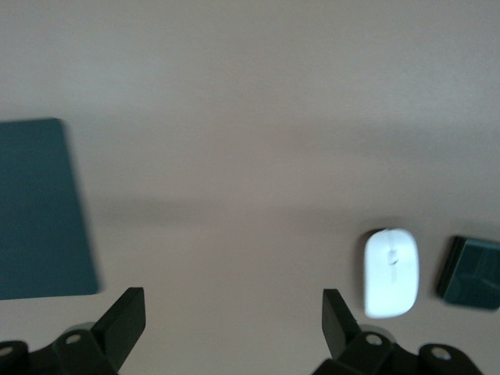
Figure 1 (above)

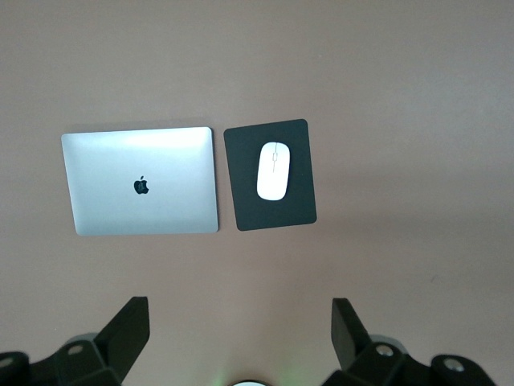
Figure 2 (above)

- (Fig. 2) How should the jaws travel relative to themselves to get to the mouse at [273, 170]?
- 3.6 centimeters to the right, 7.3 centimeters up, 44.0 centimeters forward
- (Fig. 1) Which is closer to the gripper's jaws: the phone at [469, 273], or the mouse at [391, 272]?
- The mouse
